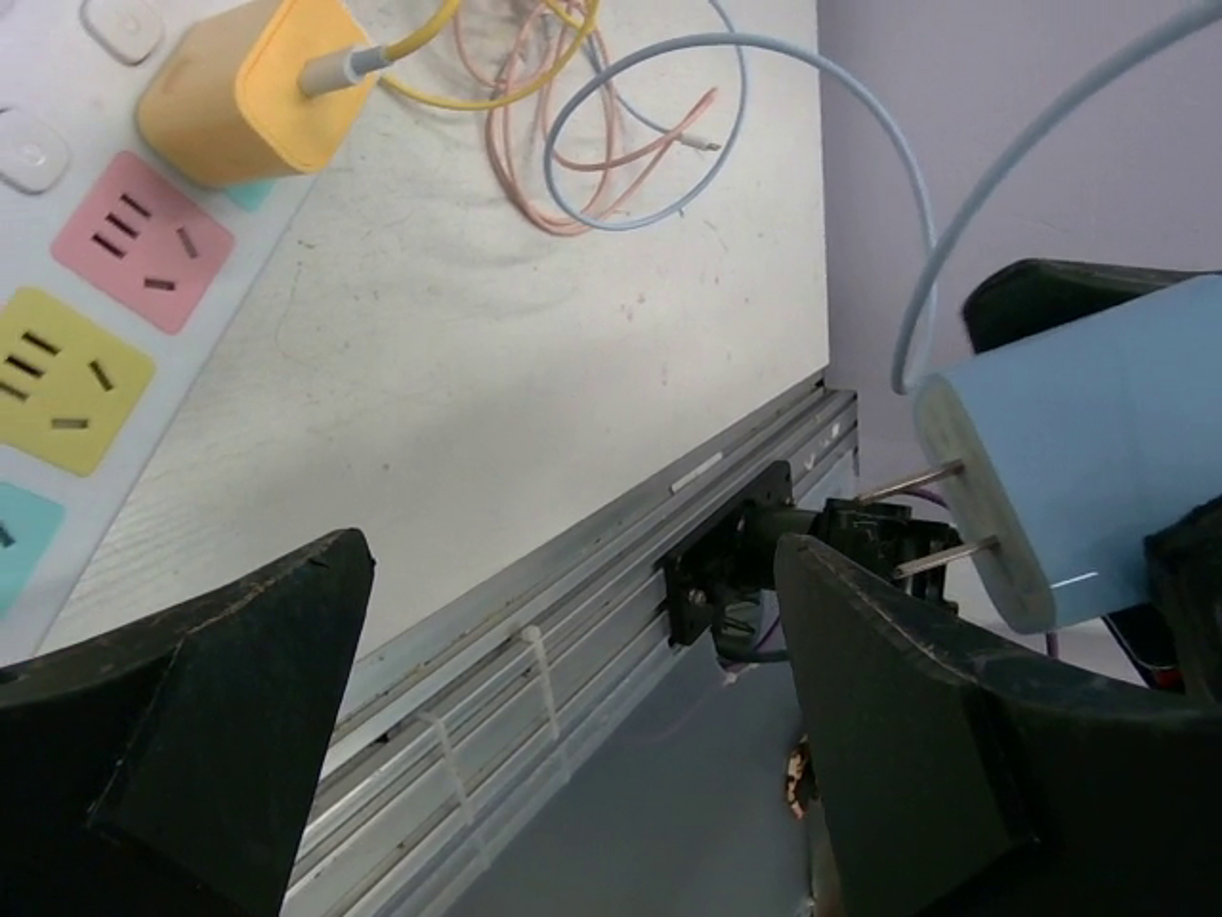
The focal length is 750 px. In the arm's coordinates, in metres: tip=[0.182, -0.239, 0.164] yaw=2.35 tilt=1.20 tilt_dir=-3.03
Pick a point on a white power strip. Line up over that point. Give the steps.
White power strip: pixel (128, 266)
Spot straight below the gripper: (569, 549)
Offset right in the image: about -0.027 m
Offset up in the image: about 0.063 m
Image right, in the arm's axes = (cos(yaw), sin(yaw)) = (cos(2.35), sin(2.35)) = (-0.703, 0.711)
Image up, in the arm's axes = (-sin(yaw), cos(yaw)) = (-0.711, -0.703)
Move = offset right * image right + offset up * image up = -0.027 * (-0.703, 0.711) + 0.063 * (-0.711, -0.703) = (-0.026, -0.063) m
Goal = tip + move = (0.182, -0.239) + (-0.026, -0.063) = (0.156, -0.302) m
Length of the move = sqrt((-0.026)^2 + (-0.063)^2) = 0.068 m
Lined up before the move (within 0.02 m)? 0.068 >= 0.02, so no
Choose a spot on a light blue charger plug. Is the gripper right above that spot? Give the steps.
Light blue charger plug: pixel (1083, 428)
Spot straight below the gripper: (569, 549)
Offset right in the image: about 0.000 m
Offset up in the image: about 0.024 m
Image right, in the arm's axes = (cos(yaw), sin(yaw)) = (cos(2.35), sin(2.35)) = (-0.703, 0.711)
Image up, in the arm's axes = (-sin(yaw), cos(yaw)) = (-0.711, -0.703)
Move = offset right * image right + offset up * image up = 0.000 * (-0.703, 0.711) + 0.024 * (-0.711, -0.703) = (-0.017, -0.017) m
Goal = tip + move = (0.182, -0.239) + (-0.017, -0.017) = (0.165, -0.256) m
Length of the move = sqrt((-0.017)^2 + (-0.017)^2) = 0.024 m
Lined up (within 0.02 m)? 0.024 >= 0.02, so no
